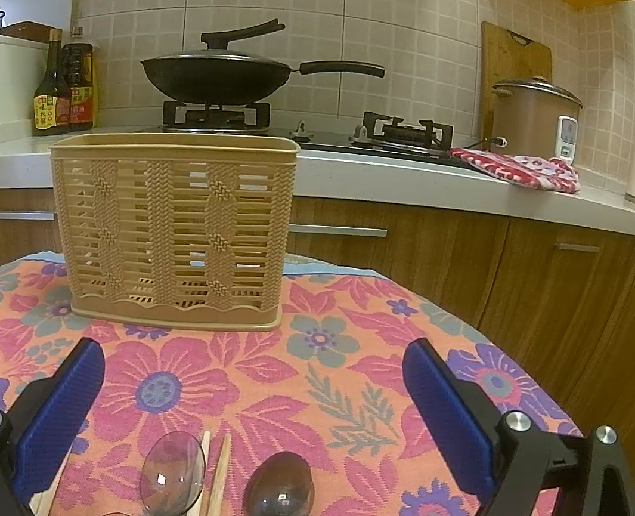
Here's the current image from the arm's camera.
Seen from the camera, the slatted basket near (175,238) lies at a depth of 24.6 centimeters.
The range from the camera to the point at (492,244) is 55.7 centimeters.
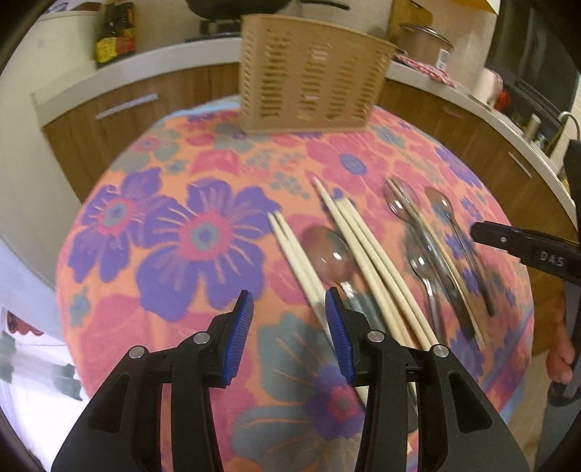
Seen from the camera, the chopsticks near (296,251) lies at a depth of 15.3 centimeters.
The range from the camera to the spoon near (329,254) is 15.7 centimeters.
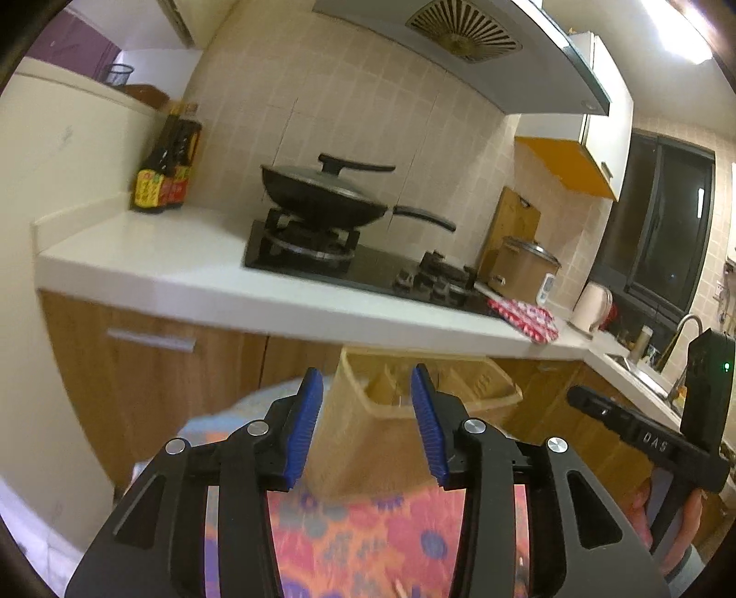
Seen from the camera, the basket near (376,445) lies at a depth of 19.1 centimeters.
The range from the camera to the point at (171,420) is 37.1 centimeters.
